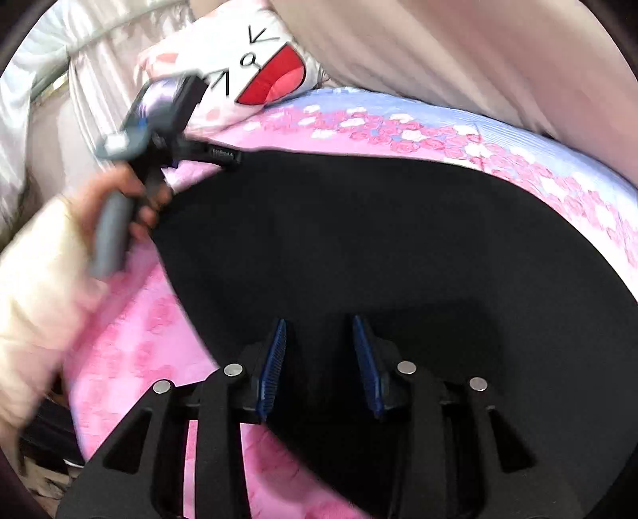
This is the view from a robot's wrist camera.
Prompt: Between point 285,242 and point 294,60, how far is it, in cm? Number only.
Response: 48.6

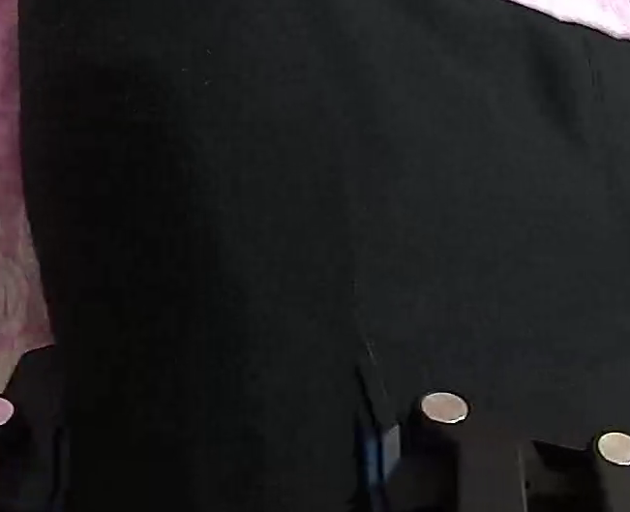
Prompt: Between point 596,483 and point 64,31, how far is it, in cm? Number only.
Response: 13.1

